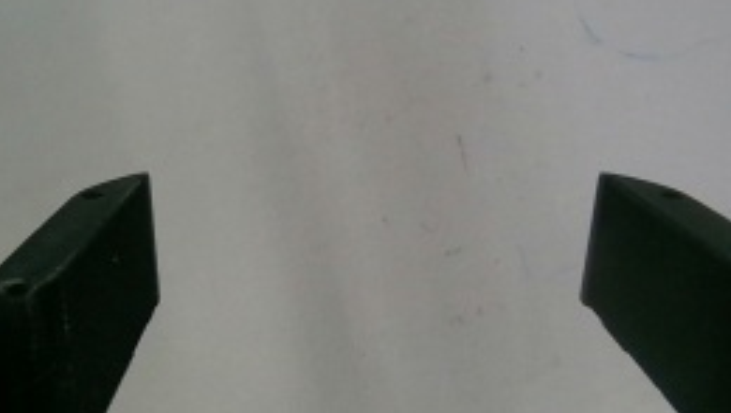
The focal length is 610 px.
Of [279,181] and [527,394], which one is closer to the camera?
[279,181]

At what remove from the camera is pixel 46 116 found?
8.38 inches

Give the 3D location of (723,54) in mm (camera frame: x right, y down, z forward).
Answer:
(151, -65, 268)

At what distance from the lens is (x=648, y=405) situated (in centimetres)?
27.3

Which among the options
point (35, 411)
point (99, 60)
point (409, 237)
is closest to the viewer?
point (35, 411)

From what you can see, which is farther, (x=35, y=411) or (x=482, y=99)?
(x=482, y=99)

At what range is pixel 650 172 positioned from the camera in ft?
0.870

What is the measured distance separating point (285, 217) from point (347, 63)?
0.211ft

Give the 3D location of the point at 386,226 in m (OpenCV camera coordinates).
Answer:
(0.008, 0.007, 0.243)

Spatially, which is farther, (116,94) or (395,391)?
(395,391)

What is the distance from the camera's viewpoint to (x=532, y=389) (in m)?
0.261

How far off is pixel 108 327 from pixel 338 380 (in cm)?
17.4

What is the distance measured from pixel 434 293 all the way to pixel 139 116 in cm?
13.4

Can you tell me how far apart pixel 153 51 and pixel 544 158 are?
160 mm

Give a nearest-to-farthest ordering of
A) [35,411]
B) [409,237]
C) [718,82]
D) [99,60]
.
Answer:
[35,411] < [99,60] < [409,237] < [718,82]

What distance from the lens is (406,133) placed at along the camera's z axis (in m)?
0.242

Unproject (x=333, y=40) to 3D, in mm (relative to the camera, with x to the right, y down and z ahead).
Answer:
(-13, -64, 233)

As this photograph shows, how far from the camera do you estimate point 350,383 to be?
244mm

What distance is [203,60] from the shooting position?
22.3 cm

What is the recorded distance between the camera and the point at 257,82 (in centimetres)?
22.8

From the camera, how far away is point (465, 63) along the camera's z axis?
245 millimetres

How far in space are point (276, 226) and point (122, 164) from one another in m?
0.062

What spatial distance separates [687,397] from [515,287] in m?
0.173
